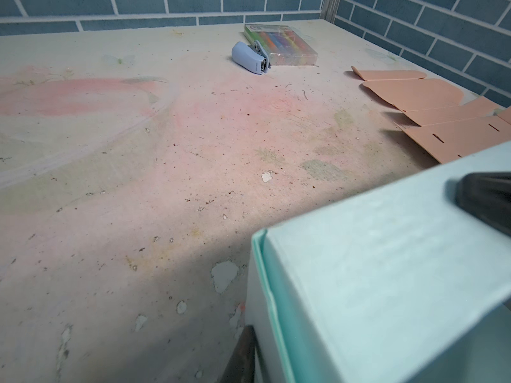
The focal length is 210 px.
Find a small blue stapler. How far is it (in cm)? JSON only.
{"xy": [251, 56], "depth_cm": 34.0}
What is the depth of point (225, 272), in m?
0.155
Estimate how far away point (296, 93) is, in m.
0.334
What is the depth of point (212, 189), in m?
0.198
